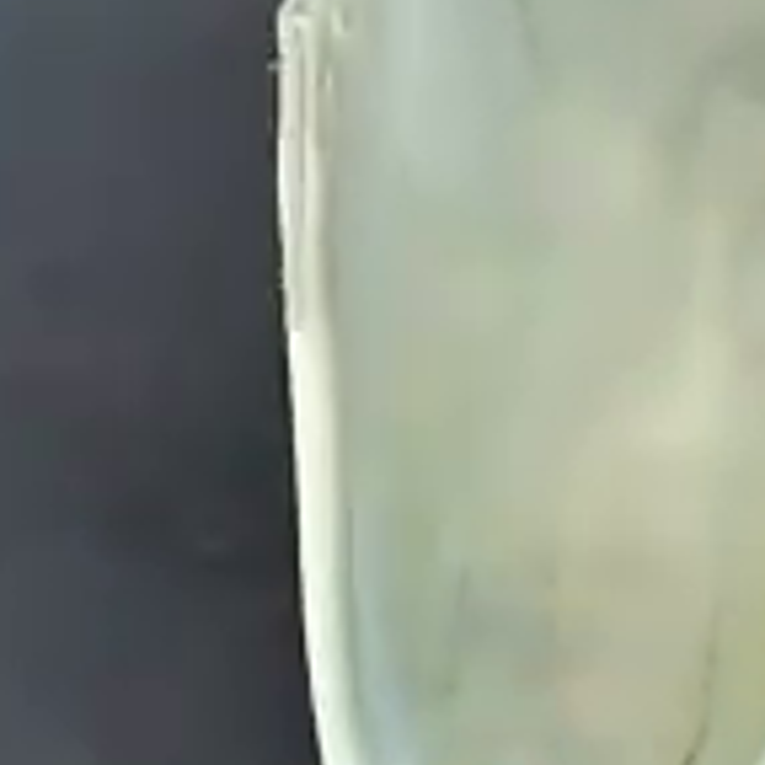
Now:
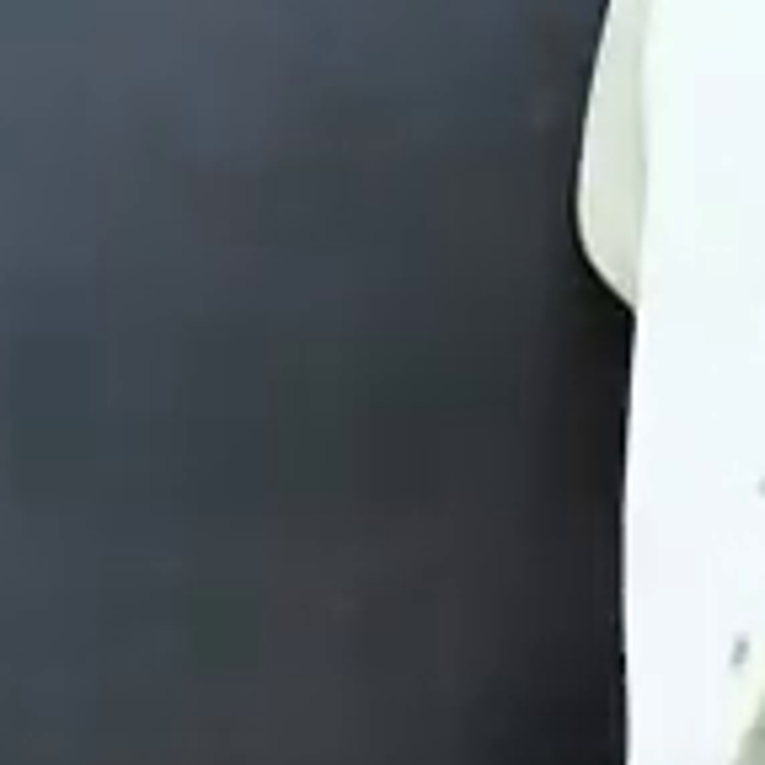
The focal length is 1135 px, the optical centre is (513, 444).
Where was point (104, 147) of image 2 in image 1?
out of view
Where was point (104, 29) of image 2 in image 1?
out of view
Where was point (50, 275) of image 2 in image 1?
out of view
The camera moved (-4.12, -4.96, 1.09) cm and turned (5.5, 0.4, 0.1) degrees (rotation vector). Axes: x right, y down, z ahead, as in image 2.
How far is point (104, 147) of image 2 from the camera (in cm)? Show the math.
Match in image 1: out of view, so can't triangulate
Depth ≈ 22.5 cm
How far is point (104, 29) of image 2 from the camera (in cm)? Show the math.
Match in image 1: out of view, so can't triangulate
Depth ≈ 22.8 cm
